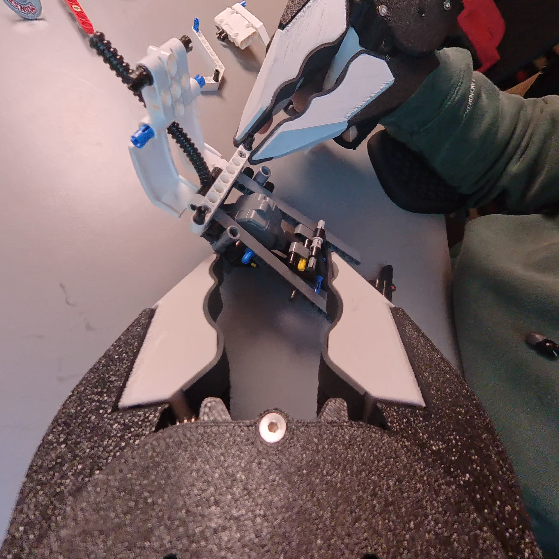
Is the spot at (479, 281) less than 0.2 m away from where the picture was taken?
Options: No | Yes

No

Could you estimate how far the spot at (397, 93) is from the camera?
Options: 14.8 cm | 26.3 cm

14.8 cm

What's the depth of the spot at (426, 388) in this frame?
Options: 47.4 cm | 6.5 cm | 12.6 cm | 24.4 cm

6.5 cm

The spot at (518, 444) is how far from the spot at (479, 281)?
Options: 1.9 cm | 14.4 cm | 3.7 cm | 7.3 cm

14.4 cm

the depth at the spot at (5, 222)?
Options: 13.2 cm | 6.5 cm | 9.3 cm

13.2 cm

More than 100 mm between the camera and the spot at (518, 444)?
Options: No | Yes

Yes

